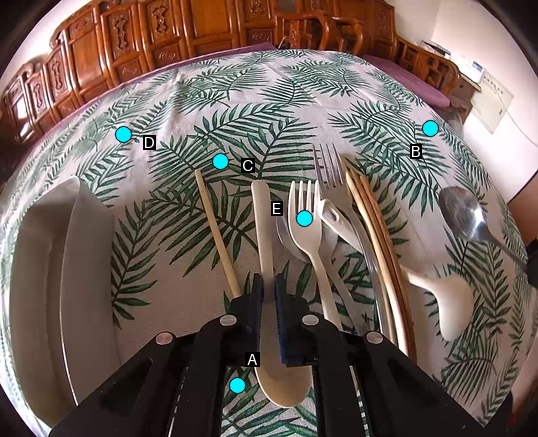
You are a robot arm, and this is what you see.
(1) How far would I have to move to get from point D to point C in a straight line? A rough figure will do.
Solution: 18 cm.
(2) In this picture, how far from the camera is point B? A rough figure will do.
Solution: 23 cm.
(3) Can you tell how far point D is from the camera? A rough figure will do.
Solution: 22 cm.
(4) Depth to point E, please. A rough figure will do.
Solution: 14 cm.
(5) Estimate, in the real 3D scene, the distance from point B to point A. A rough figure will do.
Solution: 41 cm.
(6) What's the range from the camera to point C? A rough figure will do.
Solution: 18 cm.
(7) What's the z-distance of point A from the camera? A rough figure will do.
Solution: 10 cm.
